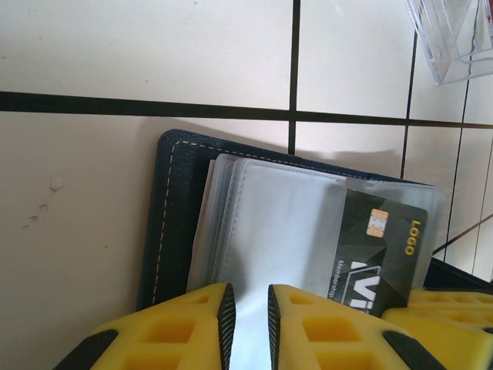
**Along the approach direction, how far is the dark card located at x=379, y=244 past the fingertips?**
3.4 centimeters

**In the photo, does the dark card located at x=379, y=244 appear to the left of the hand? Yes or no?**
no

